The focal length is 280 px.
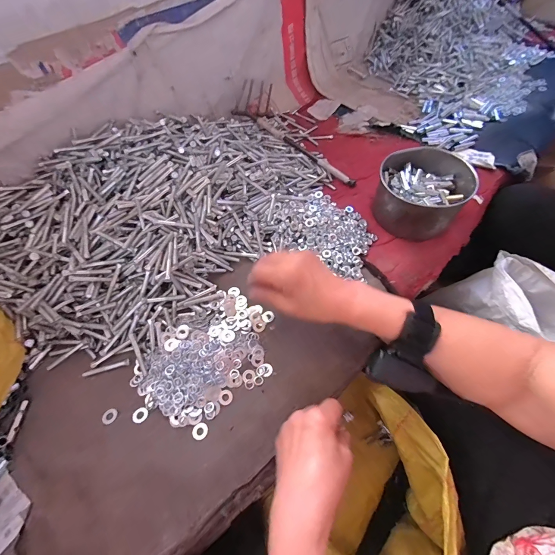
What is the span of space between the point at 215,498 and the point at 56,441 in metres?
0.194

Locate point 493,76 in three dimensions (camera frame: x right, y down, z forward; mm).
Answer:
(549, -513, 715)

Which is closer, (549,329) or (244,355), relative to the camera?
(244,355)

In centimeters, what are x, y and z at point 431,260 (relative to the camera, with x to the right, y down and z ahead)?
(24.8, -2.9, 46.1)

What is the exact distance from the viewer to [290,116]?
2.248 ft

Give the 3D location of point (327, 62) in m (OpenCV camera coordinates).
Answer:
(0.132, -0.572, 0.745)

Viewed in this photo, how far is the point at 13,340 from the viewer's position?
1.163 feet

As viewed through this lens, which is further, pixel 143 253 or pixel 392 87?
pixel 392 87

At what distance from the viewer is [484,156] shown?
557 millimetres

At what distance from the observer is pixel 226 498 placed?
0.298 meters

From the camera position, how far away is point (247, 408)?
1.129 ft

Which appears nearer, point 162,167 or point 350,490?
point 350,490

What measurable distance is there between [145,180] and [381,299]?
38.5 cm

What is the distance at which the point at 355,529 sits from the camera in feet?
1.249

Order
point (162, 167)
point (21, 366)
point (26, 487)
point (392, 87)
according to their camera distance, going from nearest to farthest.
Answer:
point (26, 487), point (21, 366), point (162, 167), point (392, 87)

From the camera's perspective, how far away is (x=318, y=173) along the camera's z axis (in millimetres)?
557

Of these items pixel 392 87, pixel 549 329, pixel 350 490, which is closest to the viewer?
pixel 350 490

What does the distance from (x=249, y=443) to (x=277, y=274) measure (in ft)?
0.631

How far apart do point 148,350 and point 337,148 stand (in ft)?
1.795

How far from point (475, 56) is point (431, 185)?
22.31 inches

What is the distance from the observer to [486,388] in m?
0.308

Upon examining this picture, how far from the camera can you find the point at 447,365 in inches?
12.97

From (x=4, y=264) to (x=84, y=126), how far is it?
0.793 ft
